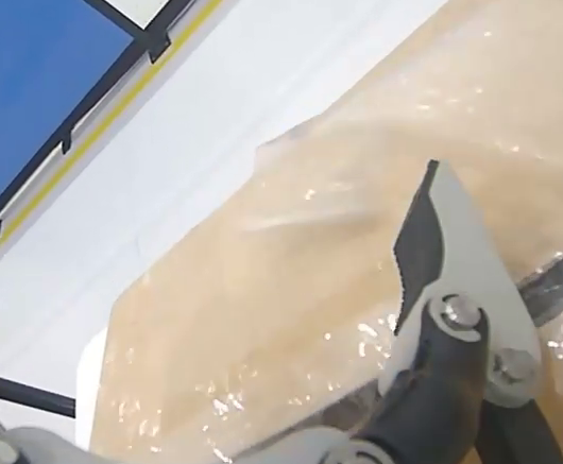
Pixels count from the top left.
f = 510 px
Would you say the point at x=455, y=320 is behind the point at x=98, y=404, depth-wise, from the camera's view? Reply YES or NO.
NO
Would you say the point at x=266, y=6 is behind the point at x=229, y=174, depth-wise, from the camera's view? Reply YES or NO.
YES
Would you say the point at x=328, y=36 is behind the point at x=71, y=110, depth-wise, from the camera's view? Reply YES or NO.
NO
I want to know how far the point at x=34, y=169 is from the camera. Answer in centimetres. A rough figure will do. Spell it out.
two hundred thirty-nine centimetres
